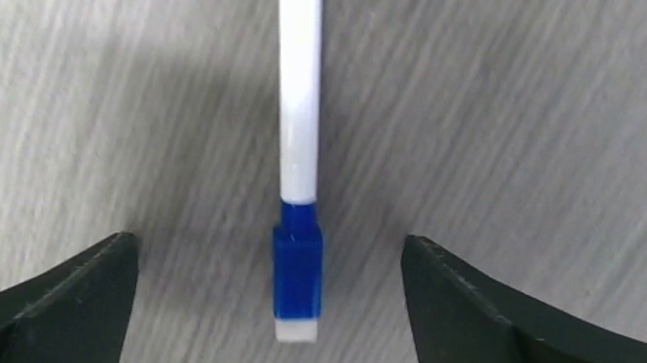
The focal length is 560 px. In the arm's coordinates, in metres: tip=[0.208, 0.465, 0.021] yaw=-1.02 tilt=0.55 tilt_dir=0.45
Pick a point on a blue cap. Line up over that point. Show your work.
Blue cap: at (297, 237)
Spot straight below the gripper: (265, 247)
Offset right in the image ≈ 0.007 m
Offset up in the image ≈ 0.006 m
Image right, in the arm's axes = (cos(yaw), sin(yaw)) = (cos(-1.02), sin(-1.02)) = (0.523, -0.852)
Image up, in the arm's axes = (-sin(yaw), cos(yaw)) = (0.852, 0.523)
Move = offset right × image right + offset up × image up = 0.007 × (0.523, -0.852) + 0.006 × (0.852, 0.523) = (0.009, -0.003) m
Target = tip + move = (0.208, 0.465) + (0.009, -0.003) = (0.217, 0.462) m
Distance to move = √(0.009² + (-0.003)²) = 0.009 m
Lined up before moving (within 0.02 m)? 0.009 < 0.02, so yes
